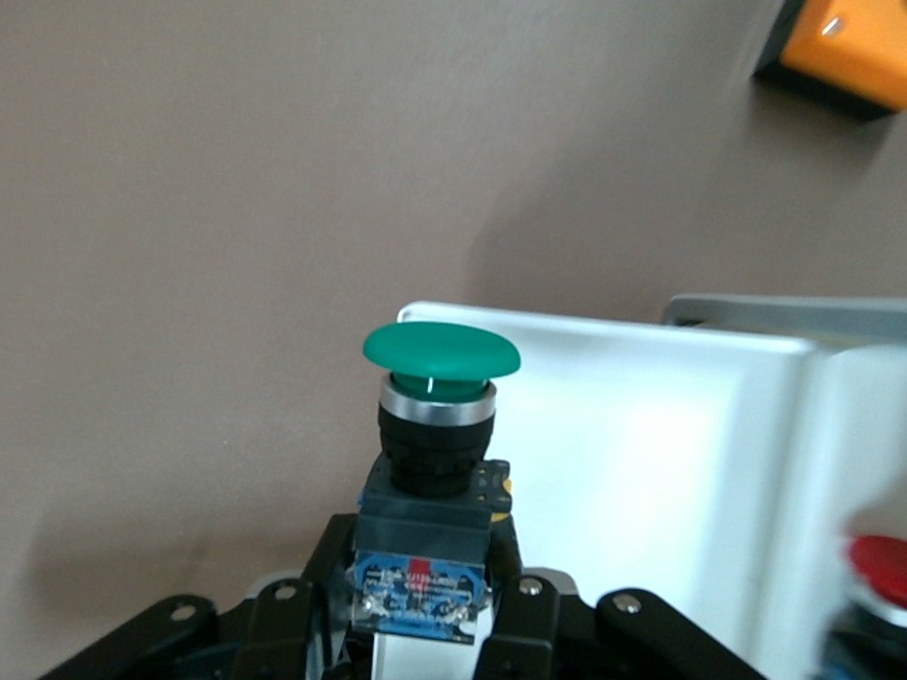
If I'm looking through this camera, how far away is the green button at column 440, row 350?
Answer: Approximately 133 millimeters.
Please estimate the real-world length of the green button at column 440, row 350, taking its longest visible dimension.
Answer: Approximately 38 millimeters.
